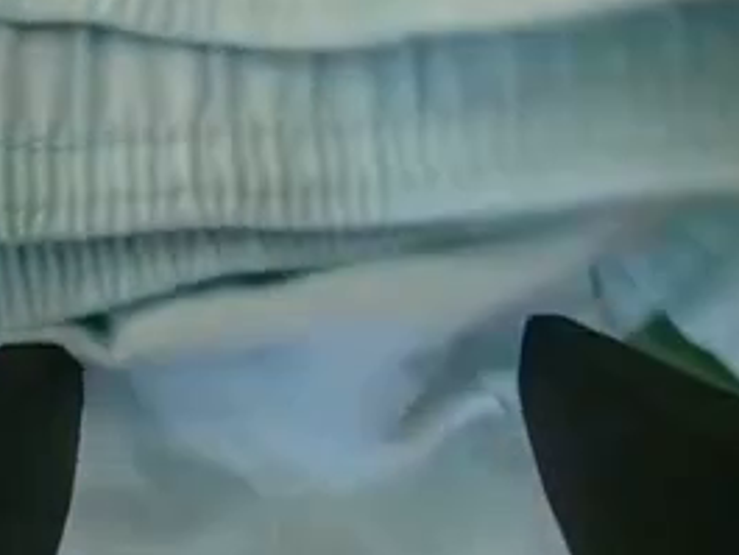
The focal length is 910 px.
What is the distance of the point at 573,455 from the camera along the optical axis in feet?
0.327

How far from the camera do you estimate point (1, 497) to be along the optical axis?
0.073 m

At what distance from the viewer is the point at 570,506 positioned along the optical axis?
104 mm

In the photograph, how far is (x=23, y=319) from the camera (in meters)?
0.088

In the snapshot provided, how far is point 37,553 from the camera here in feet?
0.273

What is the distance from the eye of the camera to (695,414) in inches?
3.30

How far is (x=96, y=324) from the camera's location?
0.090 m
